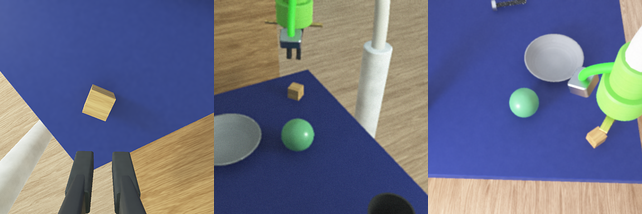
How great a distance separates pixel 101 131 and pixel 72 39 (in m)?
0.125

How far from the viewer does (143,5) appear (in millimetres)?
152

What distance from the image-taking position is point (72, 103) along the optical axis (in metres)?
0.185

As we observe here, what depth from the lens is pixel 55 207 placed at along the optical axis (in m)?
1.164

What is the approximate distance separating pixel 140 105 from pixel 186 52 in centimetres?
8.3

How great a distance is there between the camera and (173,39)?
16.5cm

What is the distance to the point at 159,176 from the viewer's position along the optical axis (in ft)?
1.438

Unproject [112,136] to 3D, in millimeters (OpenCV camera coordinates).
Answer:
(8, 43, 205)

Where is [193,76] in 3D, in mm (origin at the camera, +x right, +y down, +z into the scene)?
(109, -38, 181)

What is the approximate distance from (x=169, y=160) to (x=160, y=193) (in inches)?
4.47

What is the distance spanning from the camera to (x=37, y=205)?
115.0cm

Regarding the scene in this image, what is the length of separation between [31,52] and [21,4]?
1.91 inches

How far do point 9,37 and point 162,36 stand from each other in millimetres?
176

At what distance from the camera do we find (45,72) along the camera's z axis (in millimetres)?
169

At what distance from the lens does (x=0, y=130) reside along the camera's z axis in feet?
2.949

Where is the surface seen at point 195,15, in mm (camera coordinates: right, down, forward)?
(97, -100, 158)

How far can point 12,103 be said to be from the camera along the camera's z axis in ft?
2.757
